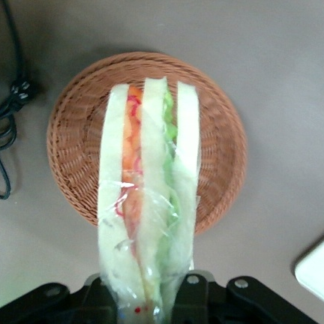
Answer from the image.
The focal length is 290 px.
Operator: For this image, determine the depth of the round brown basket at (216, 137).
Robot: 44 cm from the camera.
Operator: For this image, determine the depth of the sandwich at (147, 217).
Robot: 13 cm from the camera.
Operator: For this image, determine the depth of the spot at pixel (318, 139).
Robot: 44 cm from the camera.
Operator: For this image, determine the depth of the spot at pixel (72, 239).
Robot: 56 cm from the camera.
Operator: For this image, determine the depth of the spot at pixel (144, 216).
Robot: 13 cm from the camera.
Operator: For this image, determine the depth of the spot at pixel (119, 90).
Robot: 17 cm from the camera.
